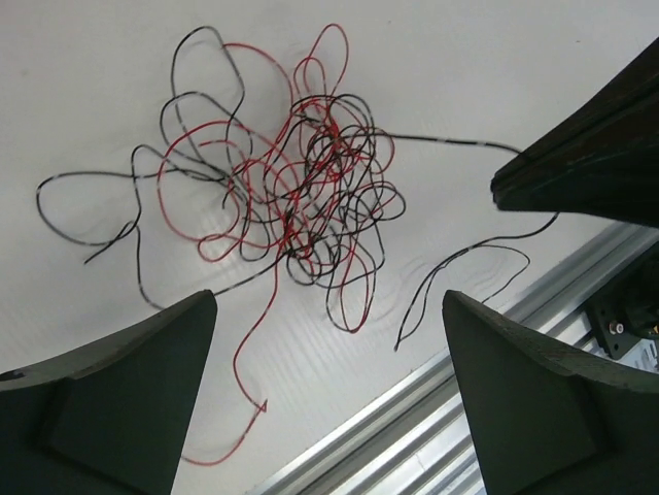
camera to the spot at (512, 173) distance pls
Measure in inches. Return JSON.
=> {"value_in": 5.8}
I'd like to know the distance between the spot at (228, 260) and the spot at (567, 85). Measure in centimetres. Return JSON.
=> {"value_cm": 36.8}
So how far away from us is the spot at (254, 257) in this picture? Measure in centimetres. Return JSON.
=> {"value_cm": 28.4}
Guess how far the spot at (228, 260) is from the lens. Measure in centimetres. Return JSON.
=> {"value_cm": 27.7}
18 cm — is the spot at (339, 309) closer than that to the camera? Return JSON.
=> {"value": false}
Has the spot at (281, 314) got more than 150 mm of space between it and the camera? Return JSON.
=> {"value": true}
